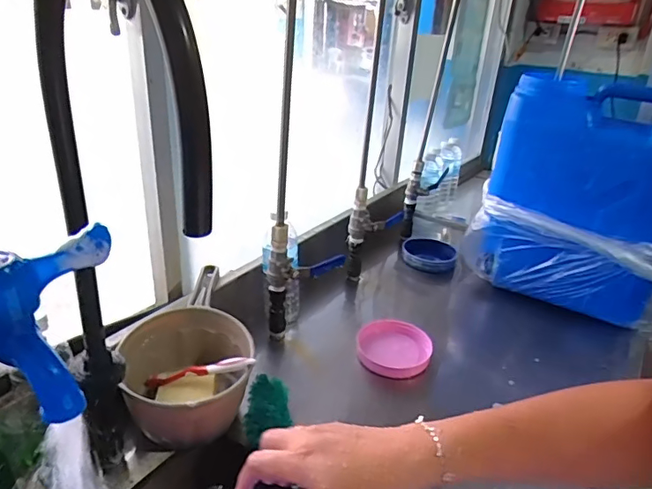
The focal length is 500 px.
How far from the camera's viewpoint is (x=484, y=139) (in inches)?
79.90

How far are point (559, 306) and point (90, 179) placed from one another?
0.887 metres

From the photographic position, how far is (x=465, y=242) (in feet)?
3.402

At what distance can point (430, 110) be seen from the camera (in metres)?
1.370

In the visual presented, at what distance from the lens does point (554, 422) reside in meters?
0.380

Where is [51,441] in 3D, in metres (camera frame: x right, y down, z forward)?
(-0.144, 0.104, 0.265)

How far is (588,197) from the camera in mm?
860

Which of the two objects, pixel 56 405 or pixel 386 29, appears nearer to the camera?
pixel 56 405

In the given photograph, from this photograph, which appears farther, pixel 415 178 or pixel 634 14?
pixel 634 14

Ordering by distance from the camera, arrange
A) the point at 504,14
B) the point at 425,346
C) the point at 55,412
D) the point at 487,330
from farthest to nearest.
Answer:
the point at 504,14
the point at 487,330
the point at 425,346
the point at 55,412

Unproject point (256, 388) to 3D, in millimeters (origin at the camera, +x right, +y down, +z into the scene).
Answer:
(-96, 199, 686)

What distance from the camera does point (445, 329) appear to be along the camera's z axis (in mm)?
1048

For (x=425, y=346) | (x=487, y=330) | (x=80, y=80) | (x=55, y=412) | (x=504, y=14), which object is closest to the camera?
(x=55, y=412)

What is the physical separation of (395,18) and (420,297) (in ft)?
2.125

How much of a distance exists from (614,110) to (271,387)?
0.750 m

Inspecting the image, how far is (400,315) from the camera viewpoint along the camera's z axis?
42.58 inches

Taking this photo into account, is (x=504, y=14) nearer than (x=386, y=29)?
No

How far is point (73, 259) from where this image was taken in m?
0.258

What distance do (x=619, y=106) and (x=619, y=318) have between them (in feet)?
1.275

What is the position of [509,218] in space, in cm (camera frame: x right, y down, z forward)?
(35.2, -5.0, 93.9)

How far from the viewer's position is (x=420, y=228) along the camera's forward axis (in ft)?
4.493

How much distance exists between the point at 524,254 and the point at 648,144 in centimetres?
27.9

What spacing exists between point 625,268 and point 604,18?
1190 mm
